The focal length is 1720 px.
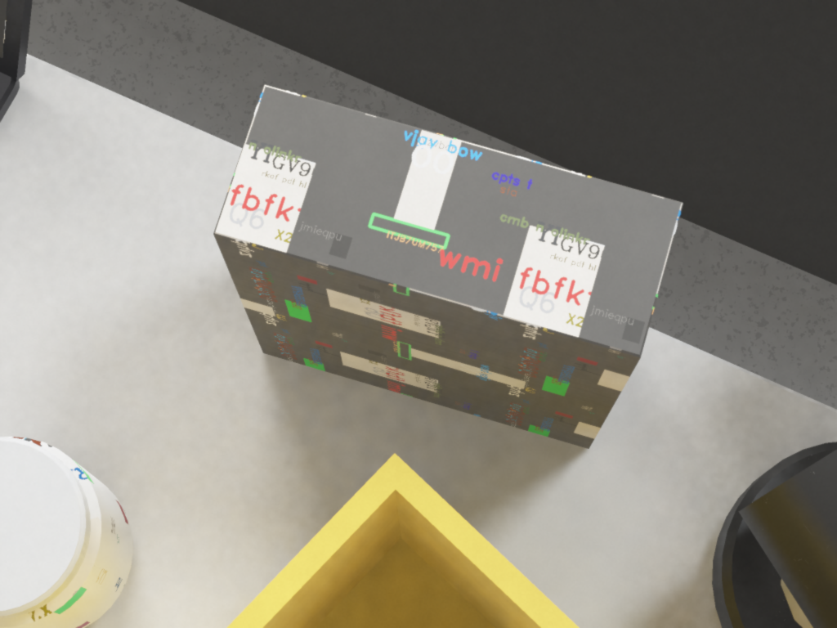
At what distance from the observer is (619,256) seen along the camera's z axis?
2.118 ft

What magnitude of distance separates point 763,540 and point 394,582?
0.191m

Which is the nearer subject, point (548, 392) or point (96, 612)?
point (548, 392)

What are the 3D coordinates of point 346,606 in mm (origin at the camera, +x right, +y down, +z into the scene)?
(-34, 139, 818)

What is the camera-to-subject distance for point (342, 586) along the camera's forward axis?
77.6 centimetres

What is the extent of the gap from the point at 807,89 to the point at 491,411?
0.467 m

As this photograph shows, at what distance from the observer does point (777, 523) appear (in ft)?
2.291

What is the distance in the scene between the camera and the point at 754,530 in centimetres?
71.7

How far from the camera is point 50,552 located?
71.9cm

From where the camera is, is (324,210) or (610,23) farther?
(610,23)

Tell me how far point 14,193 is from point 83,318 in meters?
0.076

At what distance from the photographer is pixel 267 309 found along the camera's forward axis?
2.458 feet

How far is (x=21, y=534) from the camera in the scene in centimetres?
72.1

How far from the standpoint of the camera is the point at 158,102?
1545mm

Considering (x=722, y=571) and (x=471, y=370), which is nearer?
(x=471, y=370)

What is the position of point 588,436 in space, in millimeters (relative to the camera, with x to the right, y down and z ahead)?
(80, 57, 808)

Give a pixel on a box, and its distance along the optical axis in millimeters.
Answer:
[442, 266], 645 millimeters

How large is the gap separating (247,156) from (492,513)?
0.841 ft
